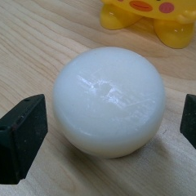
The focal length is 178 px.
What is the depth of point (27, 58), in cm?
15.8
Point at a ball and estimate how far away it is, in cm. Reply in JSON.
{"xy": [109, 99], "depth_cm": 9.1}
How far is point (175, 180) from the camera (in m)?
0.106
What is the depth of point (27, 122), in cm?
7.3
